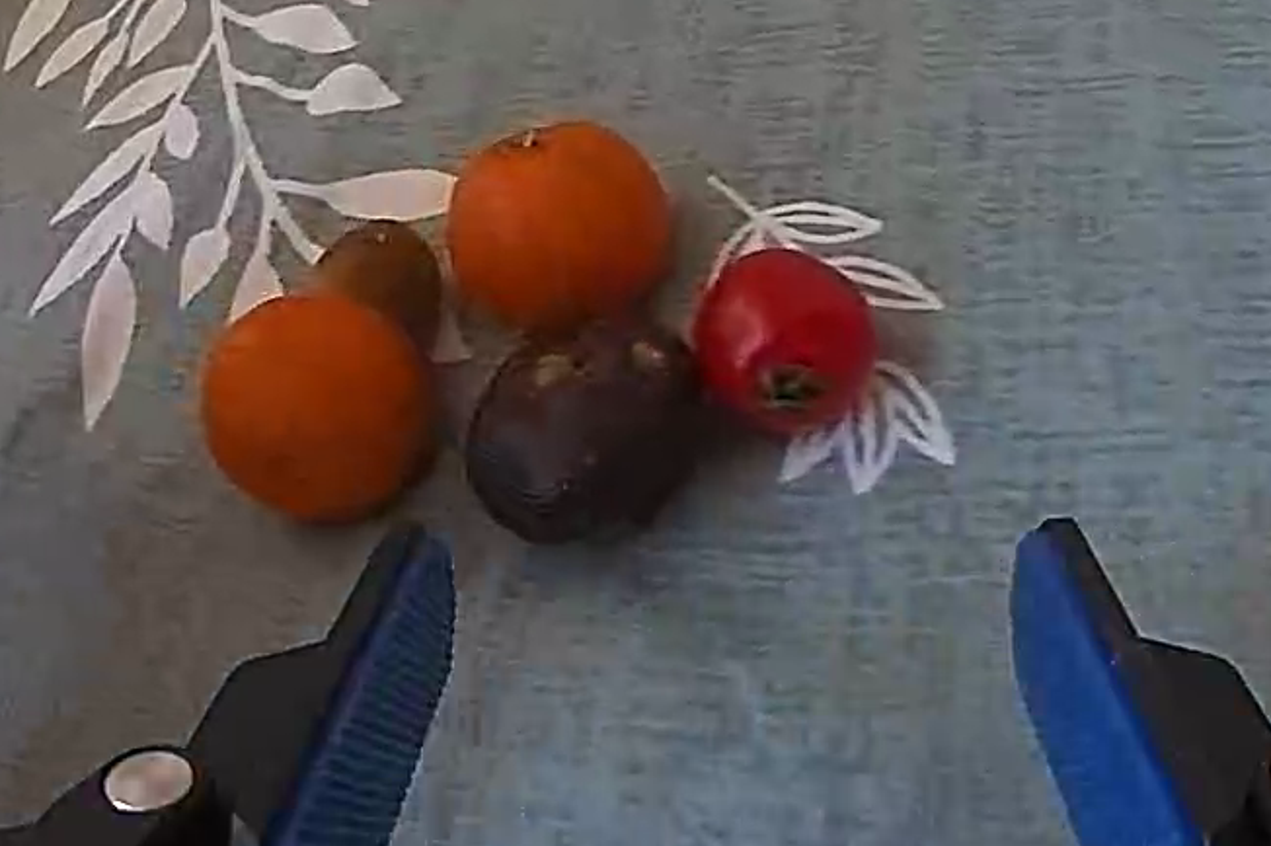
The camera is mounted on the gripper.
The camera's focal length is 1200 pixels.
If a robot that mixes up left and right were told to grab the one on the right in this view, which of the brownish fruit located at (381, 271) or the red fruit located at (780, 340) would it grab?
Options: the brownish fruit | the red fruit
the brownish fruit
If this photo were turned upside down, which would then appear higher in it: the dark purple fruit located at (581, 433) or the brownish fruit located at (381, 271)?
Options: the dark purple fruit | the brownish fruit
the dark purple fruit
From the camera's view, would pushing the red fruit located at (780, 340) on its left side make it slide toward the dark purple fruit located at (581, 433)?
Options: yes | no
no
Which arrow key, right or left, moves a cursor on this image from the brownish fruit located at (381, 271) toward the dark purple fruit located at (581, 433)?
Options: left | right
right
